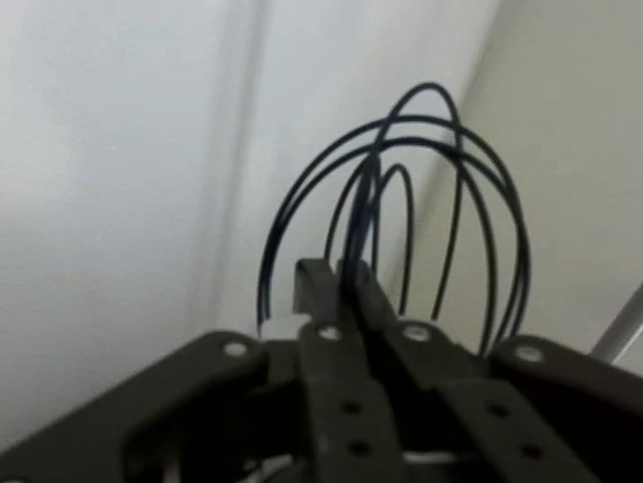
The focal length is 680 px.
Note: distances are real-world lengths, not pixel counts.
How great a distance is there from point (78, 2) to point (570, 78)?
0.526 metres

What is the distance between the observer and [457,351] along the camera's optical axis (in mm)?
130

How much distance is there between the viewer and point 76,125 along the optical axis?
0.505 meters

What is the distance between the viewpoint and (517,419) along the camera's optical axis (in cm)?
10.1

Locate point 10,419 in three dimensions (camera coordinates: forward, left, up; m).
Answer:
(0.669, 0.323, -0.187)

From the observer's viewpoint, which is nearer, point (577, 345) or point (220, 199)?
point (220, 199)

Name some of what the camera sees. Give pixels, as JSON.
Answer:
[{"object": "whisk", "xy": [524, 249]}]

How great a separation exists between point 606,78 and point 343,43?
10.81 inches

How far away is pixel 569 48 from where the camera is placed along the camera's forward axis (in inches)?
29.43

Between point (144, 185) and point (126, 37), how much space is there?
14.7 centimetres

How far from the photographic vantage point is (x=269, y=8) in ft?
1.843

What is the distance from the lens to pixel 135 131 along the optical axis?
54.8 centimetres

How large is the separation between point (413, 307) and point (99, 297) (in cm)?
53.5

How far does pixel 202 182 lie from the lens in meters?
0.642

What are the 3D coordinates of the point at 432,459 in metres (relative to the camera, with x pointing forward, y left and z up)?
(0.101, -0.015, -0.031)

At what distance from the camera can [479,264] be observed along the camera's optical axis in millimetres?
920

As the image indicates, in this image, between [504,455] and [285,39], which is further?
[285,39]

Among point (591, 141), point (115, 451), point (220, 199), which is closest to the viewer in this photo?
point (115, 451)
